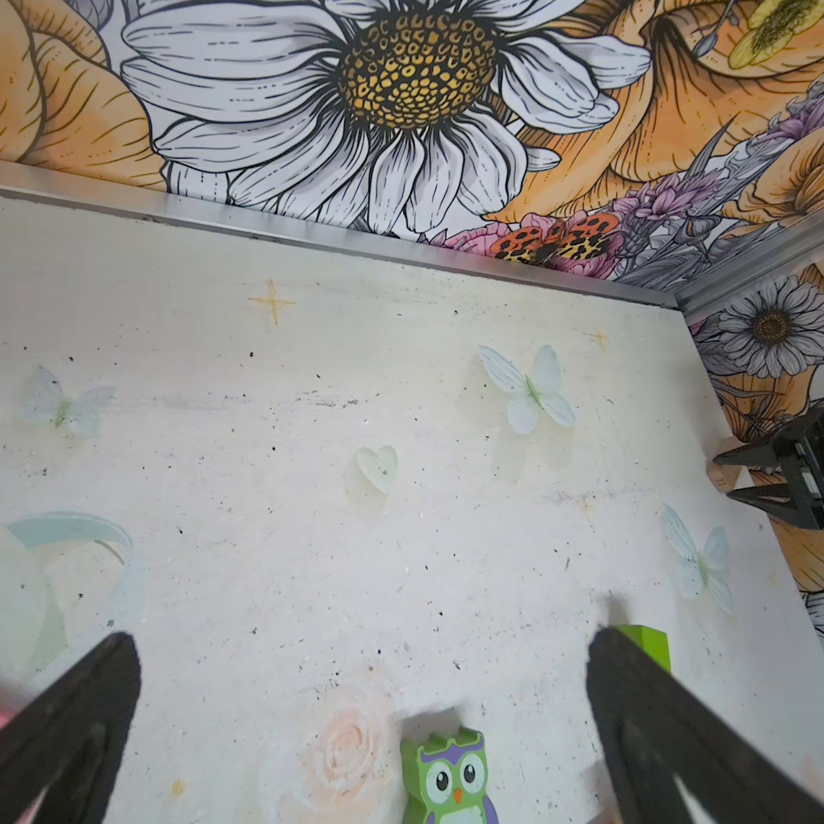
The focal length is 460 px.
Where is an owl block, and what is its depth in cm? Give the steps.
Location: (445, 768)
Endpoints: (403, 777), (487, 775)
Span in pixels = sqrt((487 - 403)^2 + (777 - 775)^2) = 84 px
Physical span ≈ 5.0 cm
Distance = focal length * physical span / span in pixels = 460 * 5.0 / 84 = 27.4 cm
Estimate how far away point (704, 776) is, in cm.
6.6
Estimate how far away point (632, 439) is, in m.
0.480
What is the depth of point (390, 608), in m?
0.299
